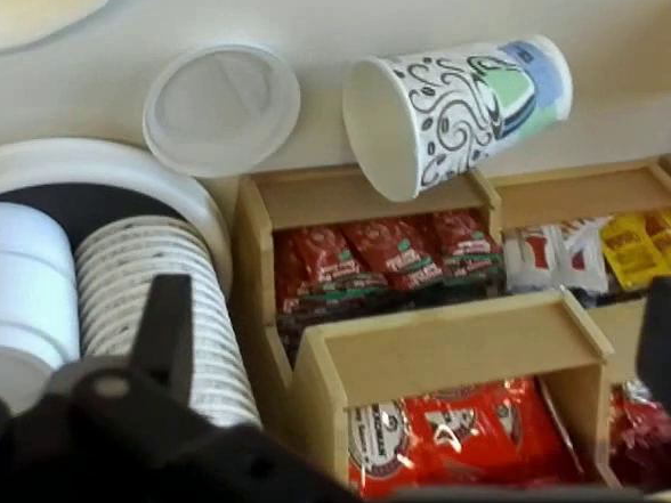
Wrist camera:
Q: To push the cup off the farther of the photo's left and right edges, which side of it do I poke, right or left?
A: right
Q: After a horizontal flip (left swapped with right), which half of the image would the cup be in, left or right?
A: left
